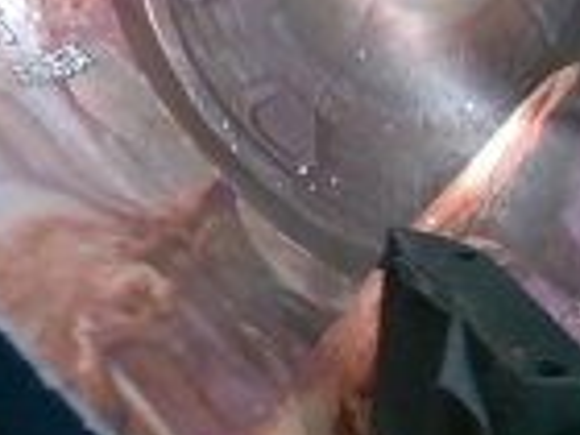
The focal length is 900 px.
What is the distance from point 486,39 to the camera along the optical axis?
0.15 meters

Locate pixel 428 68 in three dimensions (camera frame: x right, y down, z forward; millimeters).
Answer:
(21, -23, 145)

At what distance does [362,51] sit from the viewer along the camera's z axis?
14.3 centimetres

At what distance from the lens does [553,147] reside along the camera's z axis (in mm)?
145

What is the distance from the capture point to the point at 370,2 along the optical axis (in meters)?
0.14

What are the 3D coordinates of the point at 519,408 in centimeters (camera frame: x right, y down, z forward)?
(1.8, 1.5, 7.3)

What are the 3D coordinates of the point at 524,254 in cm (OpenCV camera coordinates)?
(3.4, 0.6, 14.0)

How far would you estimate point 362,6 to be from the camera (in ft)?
0.47

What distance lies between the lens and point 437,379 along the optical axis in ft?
0.27

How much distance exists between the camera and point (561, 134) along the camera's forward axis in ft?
0.48

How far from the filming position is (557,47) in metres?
0.15

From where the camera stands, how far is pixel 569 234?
0.467 ft
